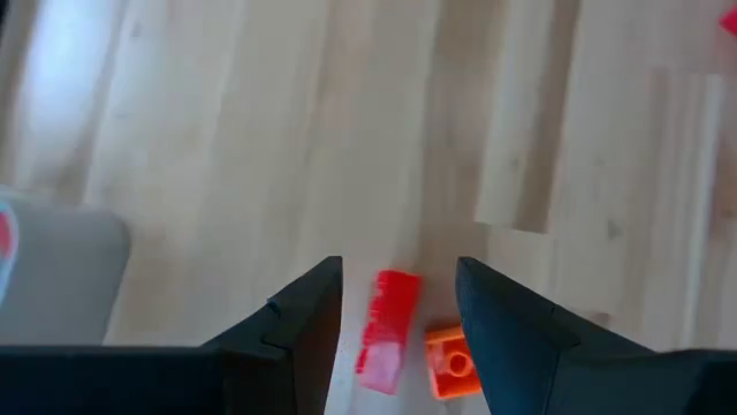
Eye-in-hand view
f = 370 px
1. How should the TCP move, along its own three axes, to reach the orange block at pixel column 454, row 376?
Right: 3.7 cm / down: 10.6 cm / forward: 7.1 cm.
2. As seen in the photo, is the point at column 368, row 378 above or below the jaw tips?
Below.
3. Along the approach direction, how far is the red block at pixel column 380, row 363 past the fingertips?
7.4 cm.
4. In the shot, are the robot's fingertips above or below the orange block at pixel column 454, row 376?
Above.
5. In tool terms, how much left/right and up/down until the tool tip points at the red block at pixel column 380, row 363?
Left: 0.5 cm / down: 10.0 cm.
